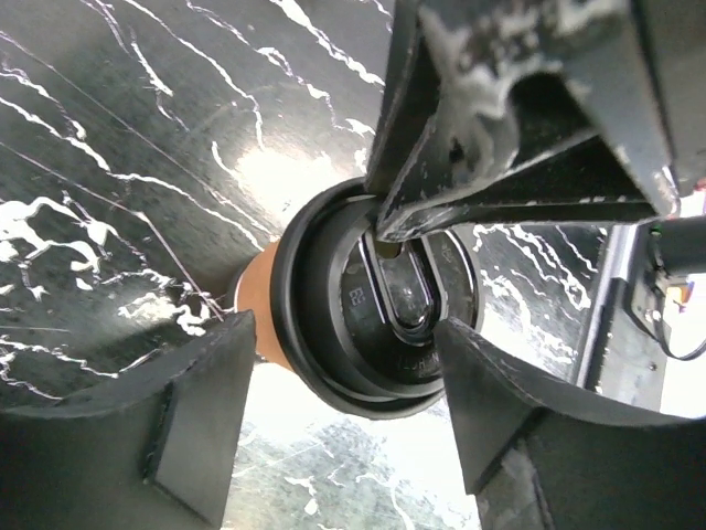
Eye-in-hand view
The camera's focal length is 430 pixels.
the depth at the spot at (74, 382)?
18.0cm.

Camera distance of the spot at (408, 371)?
14.1cm.

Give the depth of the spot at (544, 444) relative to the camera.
7.1cm.

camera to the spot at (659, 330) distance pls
46.1cm.

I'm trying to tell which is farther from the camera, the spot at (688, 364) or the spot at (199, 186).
The spot at (688, 364).

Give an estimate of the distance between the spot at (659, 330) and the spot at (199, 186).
48.8cm.

